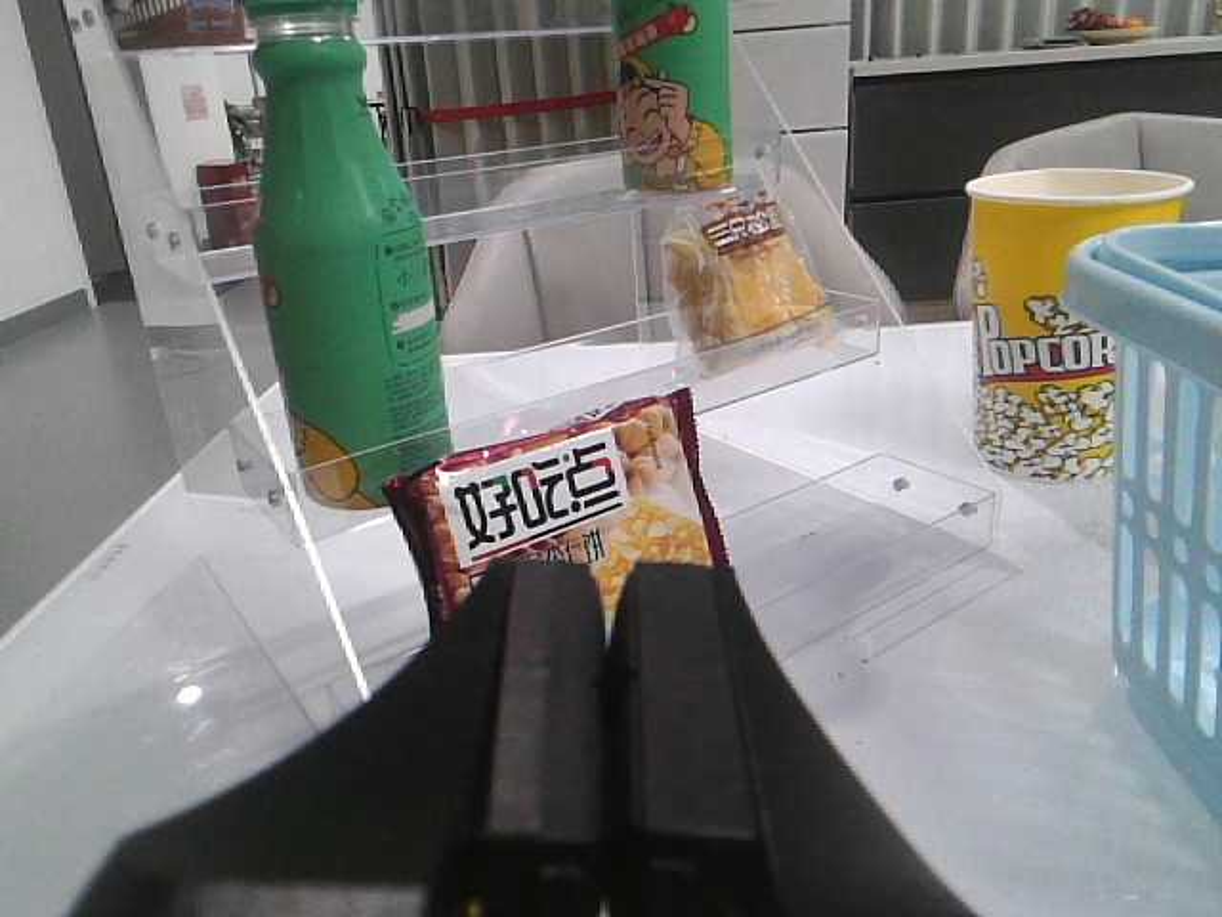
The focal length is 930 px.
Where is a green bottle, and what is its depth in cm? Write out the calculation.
Location: (344, 287)
Edge pixels: (257, 264), (424, 232)
Size in pixels = √((424 − 257)² + (264 − 232)²) = 170 px
Actual size ≈ 6.4 cm
Depth = focal length × actual size ÷ size in pixels = 930 × 6.4 ÷ 170 = 35.0 cm
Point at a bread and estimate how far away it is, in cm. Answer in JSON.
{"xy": [745, 277], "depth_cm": 49.4}
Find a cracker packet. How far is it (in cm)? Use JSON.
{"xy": [568, 507], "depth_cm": 37.4}
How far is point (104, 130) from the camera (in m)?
0.447
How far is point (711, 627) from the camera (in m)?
0.099
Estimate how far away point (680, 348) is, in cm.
52.3
